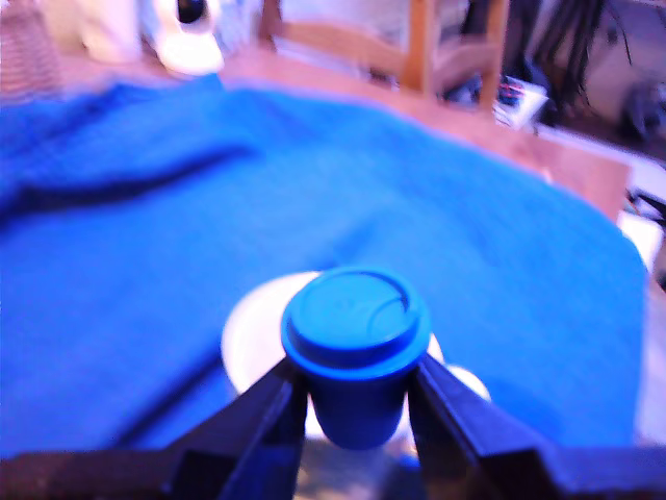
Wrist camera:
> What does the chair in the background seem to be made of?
Wood
> How much larger is the depth of the surface at [546, 39] than that of the surface at [427, 457]?
2.361 m
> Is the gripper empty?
No, it has a lidded cup between its fingers.
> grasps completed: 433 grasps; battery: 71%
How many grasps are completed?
433 grasps
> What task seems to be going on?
Gripping a lidded cup
> Depth reading at the spot at [354, 355]?
0.100 m
